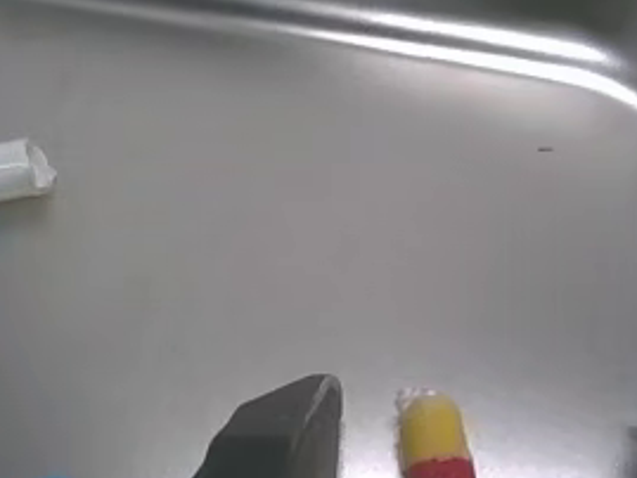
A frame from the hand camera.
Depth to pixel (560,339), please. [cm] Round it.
11 cm

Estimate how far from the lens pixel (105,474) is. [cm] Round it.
10 cm

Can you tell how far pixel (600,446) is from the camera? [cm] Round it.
10 cm

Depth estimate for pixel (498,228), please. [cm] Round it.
12 cm

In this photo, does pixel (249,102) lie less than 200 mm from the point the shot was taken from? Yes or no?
yes

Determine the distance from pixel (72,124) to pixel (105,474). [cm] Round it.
5 cm

